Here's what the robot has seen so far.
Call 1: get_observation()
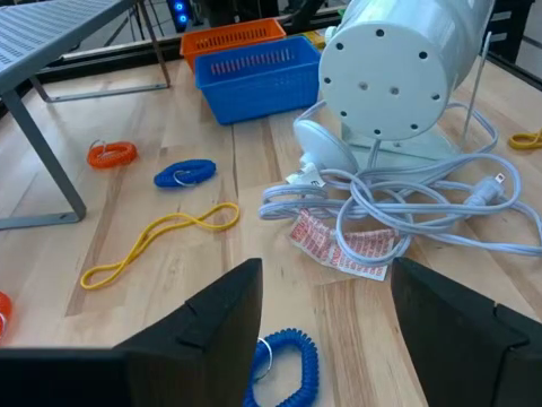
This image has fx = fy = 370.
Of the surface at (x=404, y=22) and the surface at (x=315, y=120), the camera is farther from the surface at (x=315, y=120).
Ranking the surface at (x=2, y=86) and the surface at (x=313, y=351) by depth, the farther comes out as the surface at (x=2, y=86).
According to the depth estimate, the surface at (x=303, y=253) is 0.28 m from the camera.
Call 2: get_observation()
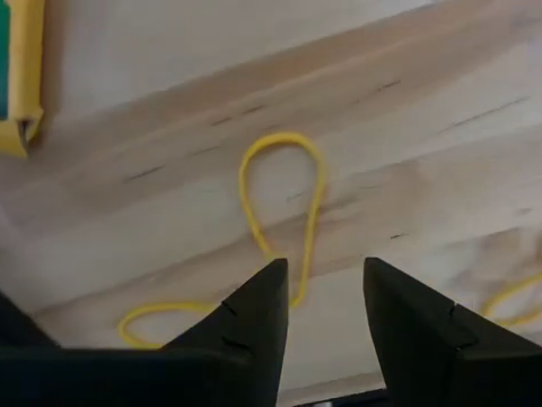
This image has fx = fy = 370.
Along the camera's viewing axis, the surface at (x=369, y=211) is 0.14 m out.
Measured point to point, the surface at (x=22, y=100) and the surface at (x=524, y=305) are 0.22 m apart.
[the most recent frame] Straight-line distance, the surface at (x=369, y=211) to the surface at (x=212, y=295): 0.08 m.
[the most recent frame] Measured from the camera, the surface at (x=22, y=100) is 0.11 m away.
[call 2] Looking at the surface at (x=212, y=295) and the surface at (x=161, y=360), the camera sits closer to the surface at (x=161, y=360).
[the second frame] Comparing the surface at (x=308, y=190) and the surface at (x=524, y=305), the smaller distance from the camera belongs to the surface at (x=308, y=190).
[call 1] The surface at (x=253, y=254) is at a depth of 0.29 m.
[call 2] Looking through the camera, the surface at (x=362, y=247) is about 0.15 m away.
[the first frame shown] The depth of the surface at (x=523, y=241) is 0.25 m.
